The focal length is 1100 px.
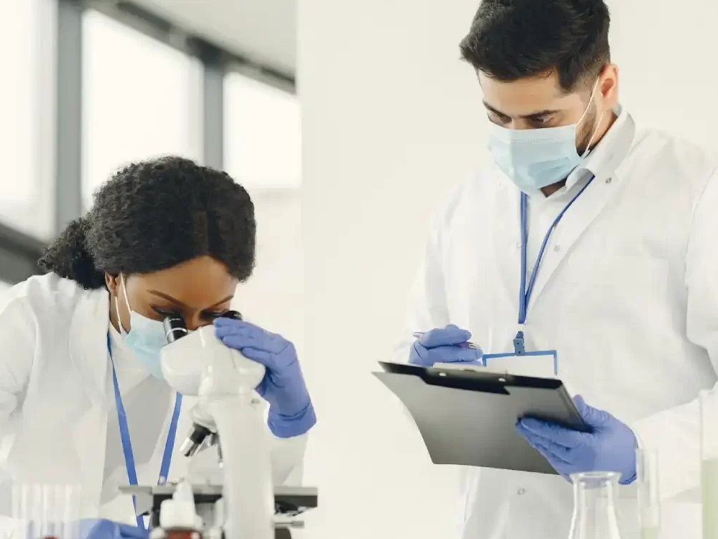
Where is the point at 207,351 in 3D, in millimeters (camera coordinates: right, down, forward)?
(-196, 106, 1421)

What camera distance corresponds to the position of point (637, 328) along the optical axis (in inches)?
76.4

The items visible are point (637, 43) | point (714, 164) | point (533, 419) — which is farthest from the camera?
point (637, 43)

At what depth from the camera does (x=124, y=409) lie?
206 centimetres

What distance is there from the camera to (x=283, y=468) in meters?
1.96

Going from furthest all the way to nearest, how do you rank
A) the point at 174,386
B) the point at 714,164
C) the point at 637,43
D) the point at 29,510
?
the point at 637,43 → the point at 714,164 → the point at 174,386 → the point at 29,510

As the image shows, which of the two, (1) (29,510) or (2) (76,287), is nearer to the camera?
(1) (29,510)

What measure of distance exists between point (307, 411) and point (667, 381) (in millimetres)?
634

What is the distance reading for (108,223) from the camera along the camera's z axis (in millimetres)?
1956

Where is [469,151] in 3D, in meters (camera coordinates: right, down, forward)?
(0.32, -0.34, 3.17)

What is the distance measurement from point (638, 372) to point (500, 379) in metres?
0.48

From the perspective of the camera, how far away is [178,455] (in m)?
2.00

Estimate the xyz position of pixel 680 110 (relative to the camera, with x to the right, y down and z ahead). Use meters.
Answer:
(0.83, -0.41, 2.84)

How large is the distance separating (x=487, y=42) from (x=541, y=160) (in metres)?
0.24

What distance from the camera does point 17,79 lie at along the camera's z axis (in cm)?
461

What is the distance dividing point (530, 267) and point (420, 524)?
1.29 m

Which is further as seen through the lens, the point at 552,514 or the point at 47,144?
the point at 47,144

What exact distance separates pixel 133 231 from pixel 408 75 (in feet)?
5.01

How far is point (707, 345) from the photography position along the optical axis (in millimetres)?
1900

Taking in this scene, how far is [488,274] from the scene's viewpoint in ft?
6.89

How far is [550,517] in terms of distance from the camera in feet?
6.38

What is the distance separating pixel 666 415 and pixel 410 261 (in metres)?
1.53

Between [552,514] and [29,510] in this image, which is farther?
[552,514]
